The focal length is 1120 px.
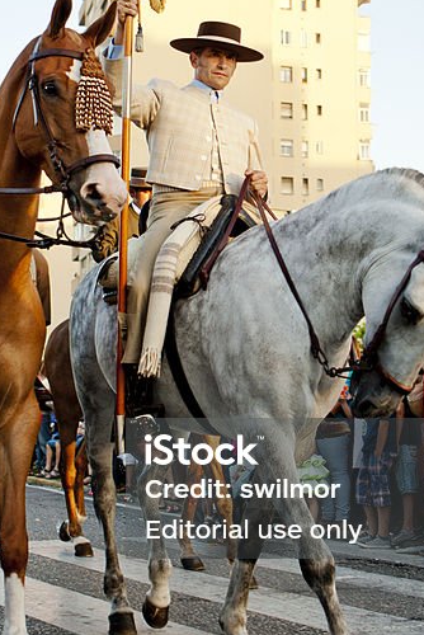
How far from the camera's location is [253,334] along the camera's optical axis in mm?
5386

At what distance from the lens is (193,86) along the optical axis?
22.6 ft

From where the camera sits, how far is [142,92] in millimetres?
6674

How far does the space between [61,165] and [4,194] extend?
478mm

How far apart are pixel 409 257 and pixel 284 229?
940 millimetres

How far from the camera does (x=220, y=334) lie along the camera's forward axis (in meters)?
5.65

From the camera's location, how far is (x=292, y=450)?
5212mm

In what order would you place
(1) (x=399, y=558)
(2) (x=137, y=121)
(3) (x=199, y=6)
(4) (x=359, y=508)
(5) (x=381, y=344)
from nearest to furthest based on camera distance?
(5) (x=381, y=344), (2) (x=137, y=121), (1) (x=399, y=558), (4) (x=359, y=508), (3) (x=199, y=6)

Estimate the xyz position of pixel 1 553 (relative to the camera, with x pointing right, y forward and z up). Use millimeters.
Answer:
(-959, 5160, -1072)

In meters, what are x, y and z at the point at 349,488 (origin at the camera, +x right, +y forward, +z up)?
(1.57, 12.81, -1.94)

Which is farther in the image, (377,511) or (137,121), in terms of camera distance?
(377,511)

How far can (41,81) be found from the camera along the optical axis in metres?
4.99

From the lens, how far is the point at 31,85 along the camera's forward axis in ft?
16.6

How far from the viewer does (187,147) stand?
6.67 metres

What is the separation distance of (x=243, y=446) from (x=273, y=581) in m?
3.57

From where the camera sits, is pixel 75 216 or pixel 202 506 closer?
pixel 75 216

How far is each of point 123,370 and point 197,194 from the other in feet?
3.71

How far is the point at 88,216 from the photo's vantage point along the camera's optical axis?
4.77 meters

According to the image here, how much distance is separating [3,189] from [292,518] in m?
2.00

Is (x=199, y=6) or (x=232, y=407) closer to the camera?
(x=232, y=407)

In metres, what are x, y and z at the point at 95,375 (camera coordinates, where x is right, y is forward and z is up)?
(-0.80, 7.70, -0.39)

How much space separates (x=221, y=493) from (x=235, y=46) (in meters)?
3.36

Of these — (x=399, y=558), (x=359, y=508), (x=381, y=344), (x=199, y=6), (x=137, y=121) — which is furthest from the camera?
(x=199, y=6)
